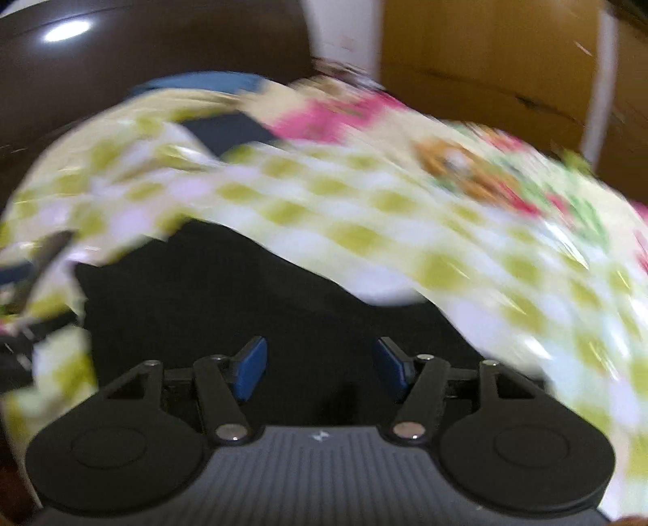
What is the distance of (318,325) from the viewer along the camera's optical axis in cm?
24.2

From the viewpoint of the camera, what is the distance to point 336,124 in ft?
2.327

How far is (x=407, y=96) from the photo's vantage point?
6.224ft

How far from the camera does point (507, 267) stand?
35.2 centimetres

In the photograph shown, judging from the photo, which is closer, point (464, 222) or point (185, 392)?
point (185, 392)

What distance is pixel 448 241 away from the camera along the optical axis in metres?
0.348

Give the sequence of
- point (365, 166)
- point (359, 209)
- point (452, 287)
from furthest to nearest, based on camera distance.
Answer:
1. point (365, 166)
2. point (359, 209)
3. point (452, 287)

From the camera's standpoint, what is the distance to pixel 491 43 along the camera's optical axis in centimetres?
130.6

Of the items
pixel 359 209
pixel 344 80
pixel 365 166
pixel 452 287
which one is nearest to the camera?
pixel 452 287

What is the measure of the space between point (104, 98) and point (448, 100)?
2.053 m

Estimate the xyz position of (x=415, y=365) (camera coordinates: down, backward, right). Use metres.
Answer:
(0.030, -0.093, 0.031)

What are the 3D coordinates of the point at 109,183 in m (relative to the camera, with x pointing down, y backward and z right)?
(-0.165, -0.437, -0.386)

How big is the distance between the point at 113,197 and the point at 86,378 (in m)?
0.315

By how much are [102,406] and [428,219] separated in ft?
1.314

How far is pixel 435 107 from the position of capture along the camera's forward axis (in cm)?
182.5

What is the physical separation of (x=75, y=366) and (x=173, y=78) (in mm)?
708

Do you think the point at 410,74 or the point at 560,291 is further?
the point at 410,74

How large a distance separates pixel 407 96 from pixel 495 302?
215.8cm

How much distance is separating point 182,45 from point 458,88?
180.0 centimetres

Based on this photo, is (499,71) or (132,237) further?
(499,71)

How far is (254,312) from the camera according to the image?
0.798 ft

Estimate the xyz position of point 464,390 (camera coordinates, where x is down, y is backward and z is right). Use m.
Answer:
(0.036, -0.081, 0.045)

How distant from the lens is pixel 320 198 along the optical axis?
1.443ft
